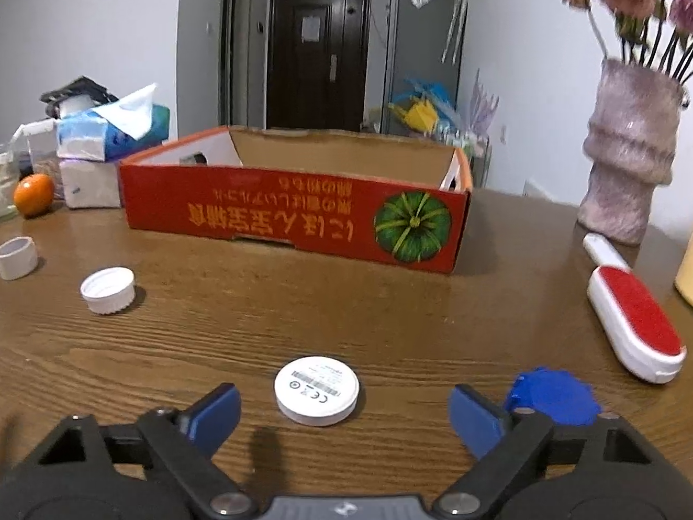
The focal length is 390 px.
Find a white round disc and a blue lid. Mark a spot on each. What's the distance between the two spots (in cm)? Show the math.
White round disc: pixel (317, 389), depth ≈ 18.2 cm
Blue lid: pixel (553, 396), depth ≈ 17.2 cm
Gap across the image ≈ 11.8 cm
Depth gap = 18.2 - 17.2 = 1.0 cm
Straight-line distance = √(gap across the image² + depth gap²) = √(11.8² + 1.0²) = 11.8 cm
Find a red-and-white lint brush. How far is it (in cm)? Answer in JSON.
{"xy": [634, 307], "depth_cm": 22.8}
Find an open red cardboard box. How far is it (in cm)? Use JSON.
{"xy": [294, 213], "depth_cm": 30.8}
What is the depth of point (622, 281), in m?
0.26
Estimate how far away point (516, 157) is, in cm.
147.8
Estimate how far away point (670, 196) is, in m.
0.57
